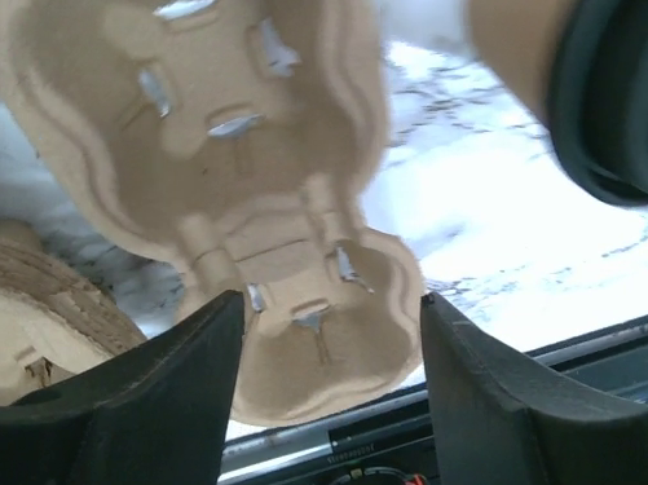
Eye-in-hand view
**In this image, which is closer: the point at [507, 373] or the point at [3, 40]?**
The point at [507, 373].

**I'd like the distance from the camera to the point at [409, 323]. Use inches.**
9.0 inches.

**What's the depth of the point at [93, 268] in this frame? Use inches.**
9.0 inches.

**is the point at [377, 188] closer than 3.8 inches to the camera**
No.

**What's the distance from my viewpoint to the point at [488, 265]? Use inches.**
10.7 inches.

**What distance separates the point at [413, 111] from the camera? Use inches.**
8.4 inches.

